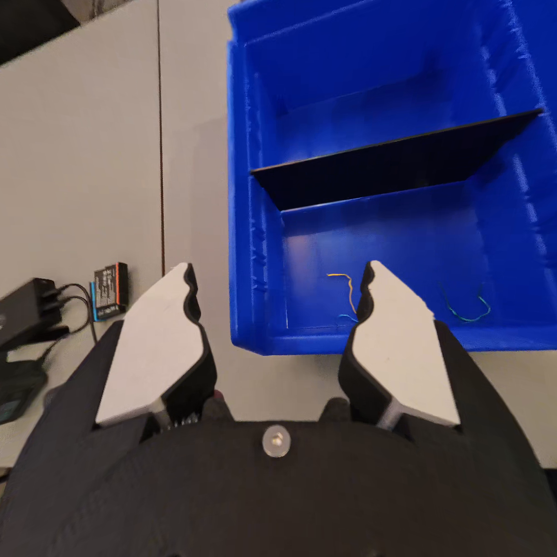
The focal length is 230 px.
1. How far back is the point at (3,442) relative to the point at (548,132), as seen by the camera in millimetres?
174 millimeters
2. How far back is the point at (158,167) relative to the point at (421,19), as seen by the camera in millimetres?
127 millimeters
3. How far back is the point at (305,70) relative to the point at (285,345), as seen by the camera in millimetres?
62 millimeters
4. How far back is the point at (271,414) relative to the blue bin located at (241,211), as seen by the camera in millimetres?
56 millimeters
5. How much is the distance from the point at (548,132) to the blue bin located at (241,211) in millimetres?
204 millimeters
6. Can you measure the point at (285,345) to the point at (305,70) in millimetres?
277 millimeters
